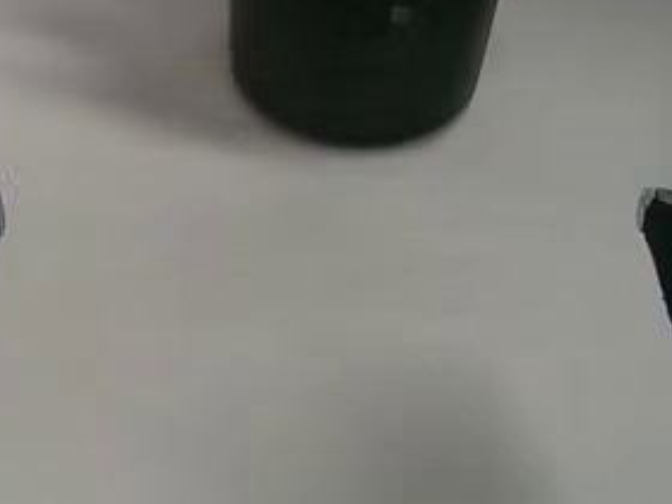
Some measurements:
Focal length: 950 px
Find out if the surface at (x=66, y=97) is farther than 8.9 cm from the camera yep
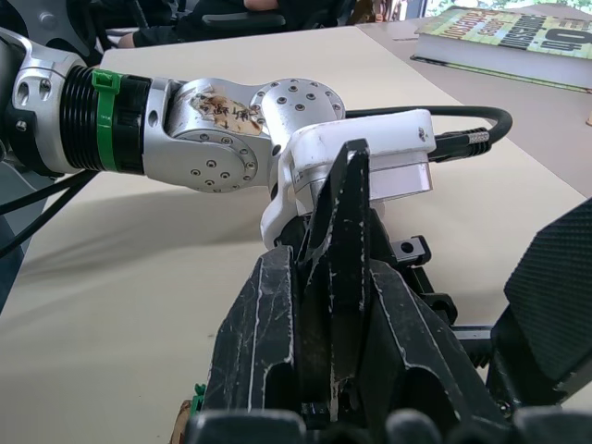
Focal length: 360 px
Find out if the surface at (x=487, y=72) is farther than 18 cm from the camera yep
